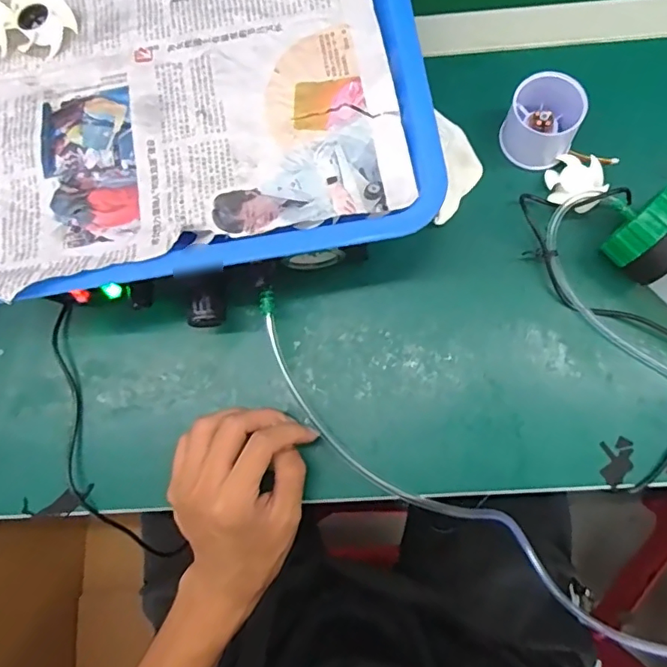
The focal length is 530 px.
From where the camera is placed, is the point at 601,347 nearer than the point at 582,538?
Yes

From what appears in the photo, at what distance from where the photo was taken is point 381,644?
0.492m

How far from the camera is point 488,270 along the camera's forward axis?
1.269ft

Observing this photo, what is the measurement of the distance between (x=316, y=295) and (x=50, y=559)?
3.093 ft

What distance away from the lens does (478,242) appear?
1.276 feet

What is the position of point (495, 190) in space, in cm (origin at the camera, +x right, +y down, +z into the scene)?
(12.7, -11.2, 39.1)

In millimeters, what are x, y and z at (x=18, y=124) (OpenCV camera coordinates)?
(-213, -144, 361)

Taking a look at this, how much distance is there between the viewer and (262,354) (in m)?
0.407

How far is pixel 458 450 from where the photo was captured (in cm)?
38.5

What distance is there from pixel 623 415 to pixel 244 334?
0.280 m

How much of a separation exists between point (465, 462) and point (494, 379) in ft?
0.205

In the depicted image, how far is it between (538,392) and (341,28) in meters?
0.291

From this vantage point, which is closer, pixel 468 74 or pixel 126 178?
pixel 126 178

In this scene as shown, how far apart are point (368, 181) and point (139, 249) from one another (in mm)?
148

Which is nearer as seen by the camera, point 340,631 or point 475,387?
point 475,387

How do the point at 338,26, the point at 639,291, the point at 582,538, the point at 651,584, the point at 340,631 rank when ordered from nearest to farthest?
the point at 338,26, the point at 639,291, the point at 340,631, the point at 651,584, the point at 582,538

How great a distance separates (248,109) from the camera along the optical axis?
0.343 m

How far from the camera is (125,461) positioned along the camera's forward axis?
407mm

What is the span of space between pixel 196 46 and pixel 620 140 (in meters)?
0.332

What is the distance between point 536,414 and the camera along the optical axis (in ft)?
1.234

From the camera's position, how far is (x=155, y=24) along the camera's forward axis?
1.175 ft

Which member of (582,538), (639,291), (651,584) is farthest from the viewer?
(582,538)

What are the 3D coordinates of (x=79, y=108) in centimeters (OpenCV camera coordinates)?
(-17.2, -15.5, 35.7)
